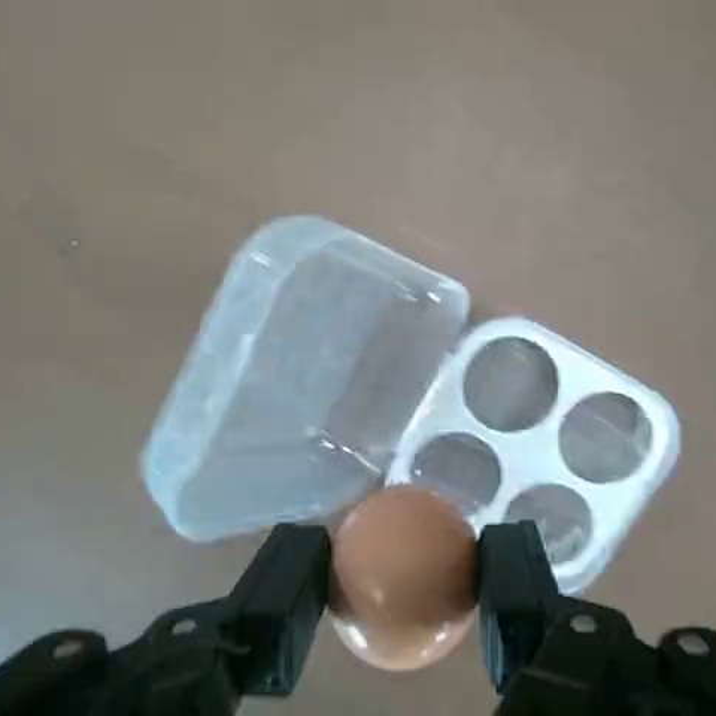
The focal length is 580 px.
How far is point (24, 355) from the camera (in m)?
0.267
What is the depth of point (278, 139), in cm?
25.1
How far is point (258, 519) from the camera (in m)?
0.191
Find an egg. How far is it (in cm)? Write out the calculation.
Location: (403, 585)
Opposite edges: (403, 487), (403, 670)
Size in the image = 670 - 487 = 183 px
True size ≈ 3.9 cm
Distance from the camera = focal length × true size / size in the image = 580 × 3.9 / 183 = 12.4 cm
